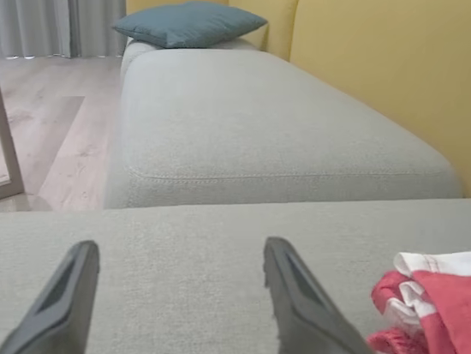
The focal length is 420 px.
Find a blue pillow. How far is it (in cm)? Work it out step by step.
Location: (199, 23)
Edge pixels: (115, 24), (264, 24)
Size in pixels = 264 - 115 = 149 px
Actual size ≈ 62.3 cm
Distance = focal length × actual size / size in pixels = 420 × 62.3 / 149 = 175.6 cm
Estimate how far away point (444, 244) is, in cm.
36.3
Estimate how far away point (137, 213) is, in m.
0.45
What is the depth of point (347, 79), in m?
1.10
